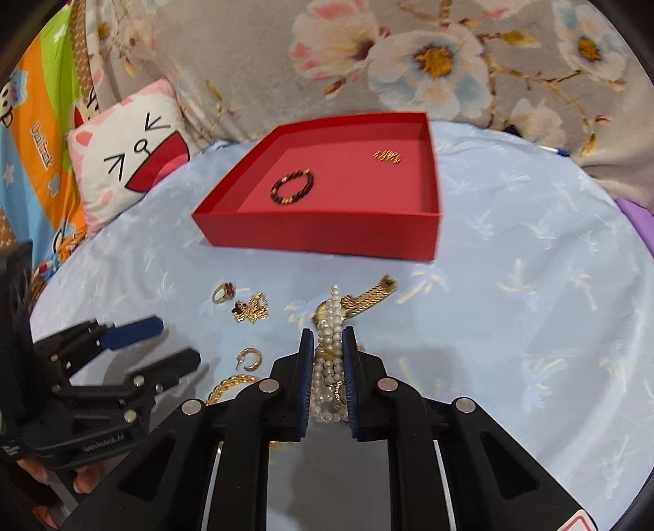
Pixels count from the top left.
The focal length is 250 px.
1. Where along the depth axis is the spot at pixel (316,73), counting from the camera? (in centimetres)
~37 centimetres
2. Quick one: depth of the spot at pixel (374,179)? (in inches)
~11 inches
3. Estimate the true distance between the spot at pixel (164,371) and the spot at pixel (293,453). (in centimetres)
~9 centimetres
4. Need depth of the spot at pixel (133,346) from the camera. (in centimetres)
~19 centimetres
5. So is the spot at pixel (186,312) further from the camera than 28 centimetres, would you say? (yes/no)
No
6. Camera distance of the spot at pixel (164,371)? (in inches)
~5 inches
